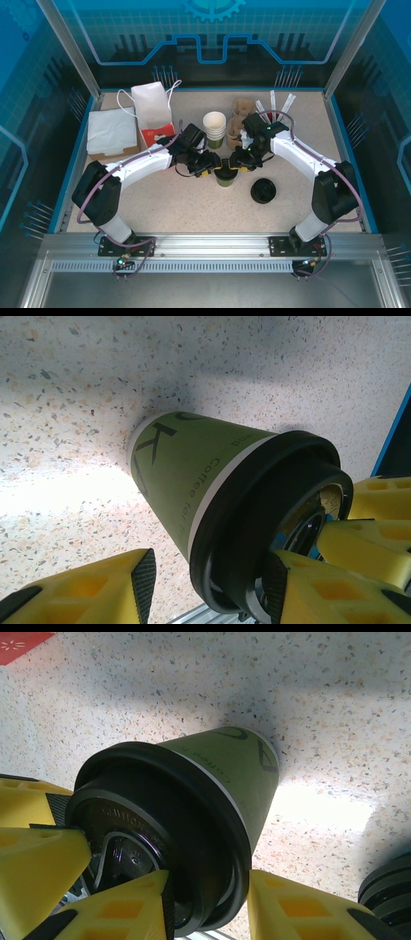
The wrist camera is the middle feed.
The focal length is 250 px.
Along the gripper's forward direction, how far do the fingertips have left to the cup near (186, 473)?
~2.3 cm.
